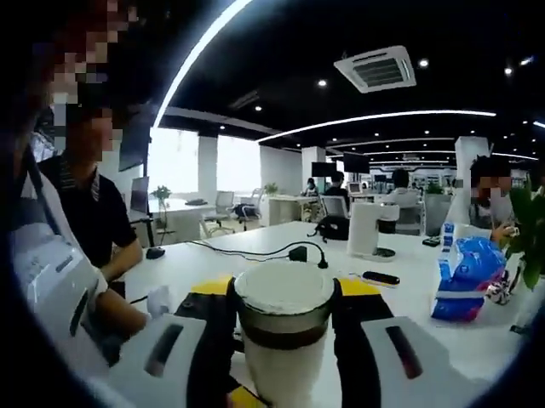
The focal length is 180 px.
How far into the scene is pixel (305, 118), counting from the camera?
About 451.6 centimeters.
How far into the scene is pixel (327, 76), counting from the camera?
About 256.7 centimeters.
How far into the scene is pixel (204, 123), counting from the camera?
About 459.5 centimeters.
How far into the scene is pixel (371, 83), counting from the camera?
About 213.7 centimeters.
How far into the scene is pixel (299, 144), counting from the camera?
About 641.0 centimeters.
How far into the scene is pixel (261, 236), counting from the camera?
About 97.1 centimeters.
